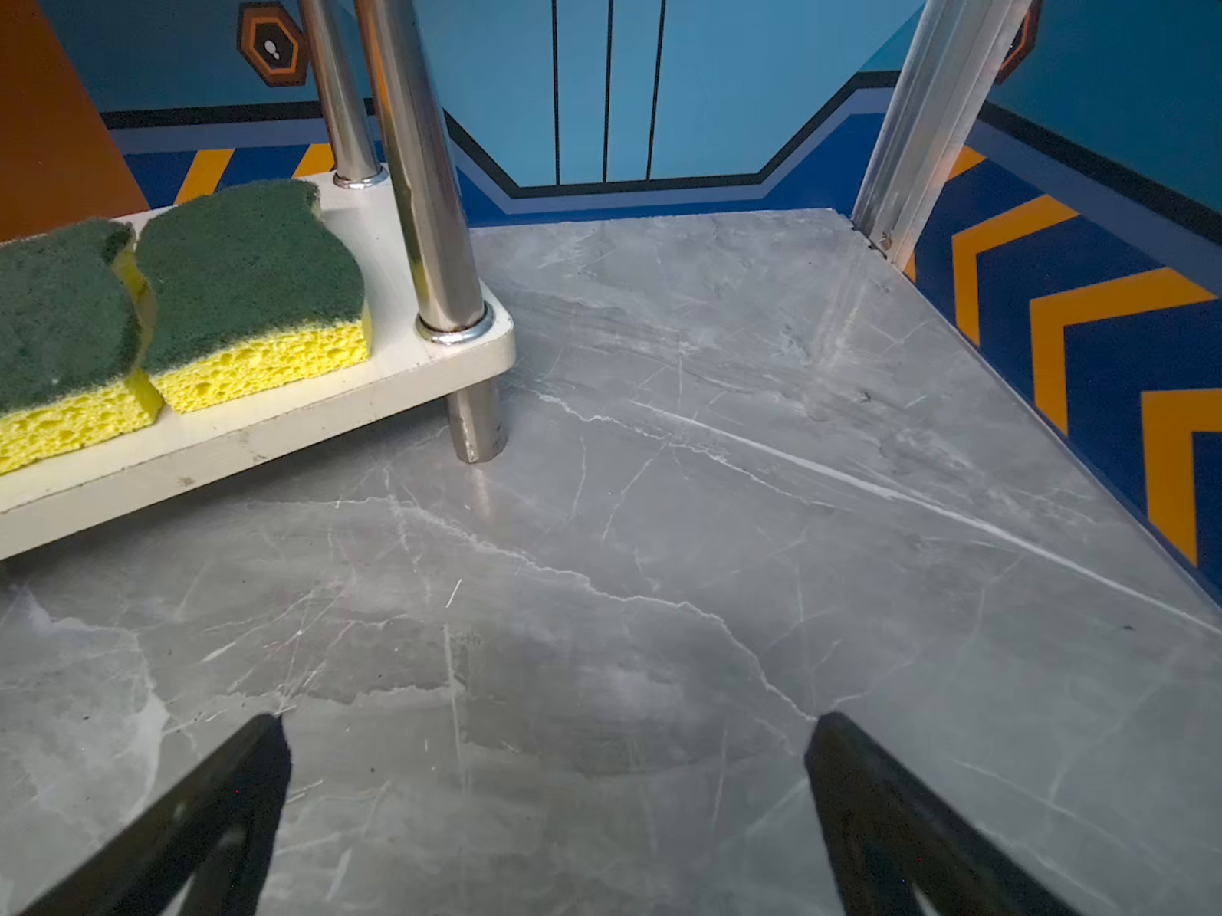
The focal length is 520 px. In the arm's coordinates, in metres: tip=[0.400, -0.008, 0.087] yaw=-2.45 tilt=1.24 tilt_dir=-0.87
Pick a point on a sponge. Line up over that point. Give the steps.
Sponge: at (252, 276)
Going straight down, the gripper lands at: (566, 838)
Error right in the picture ≈ -0.105 m
Error up in the picture ≈ 0.131 m
Picture right, in the arm's axes = (cos(yaw), sin(yaw)) = (cos(-2.45), sin(-2.45)) = (-0.770, -0.638)
Picture up, in the arm's axes = (-sin(yaw), cos(yaw)) = (0.638, -0.770)
Move = error right × picture right + error up × picture up = -0.105 × (-0.770, -0.638) + 0.131 × (0.638, -0.770) = (0.164, -0.034) m
Target = tip + move = (0.400, -0.008) + (0.164, -0.034) = (0.564, -0.042) m
Distance to move = √(0.164² + (-0.034)²) = 0.167 m
Lined up to begin with (within 0.02 m)? 0.167 ≥ 0.02, so no
